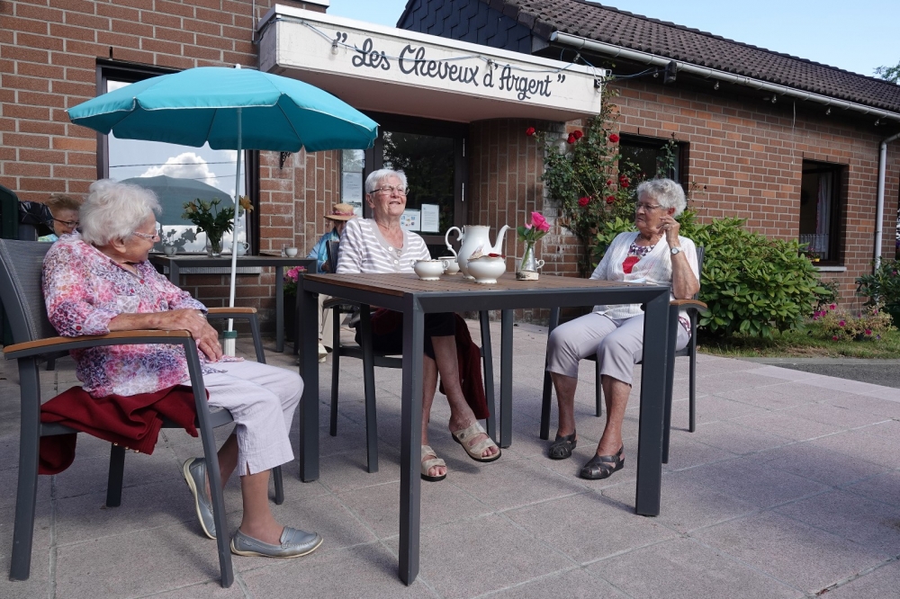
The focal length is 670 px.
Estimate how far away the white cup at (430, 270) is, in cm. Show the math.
Edges: (413, 269), (444, 269)
Physical size ≈ 11.1 cm
Size in pixels = 444 - 413 = 31 px
Distance from the camera = focal length × physical size / size in pixels = 670 × 11.1 / 31 = 239.9 cm
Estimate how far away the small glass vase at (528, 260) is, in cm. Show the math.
Edges: (532, 245), (532, 280)
Physical size ≈ 14.4 cm
Size in pixels = 280 - 245 = 35 px
Distance from the camera = focal length × physical size / size in pixels = 670 × 14.4 / 35 = 275.7 cm
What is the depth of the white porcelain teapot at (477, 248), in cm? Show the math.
Edges: (444, 241), (503, 241)
Physical size ≈ 22.4 cm
Size in pixels = 503 - 444 = 59 px
Distance from the camera = focal length × physical size / size in pixels = 670 × 22.4 / 59 = 254.4 cm
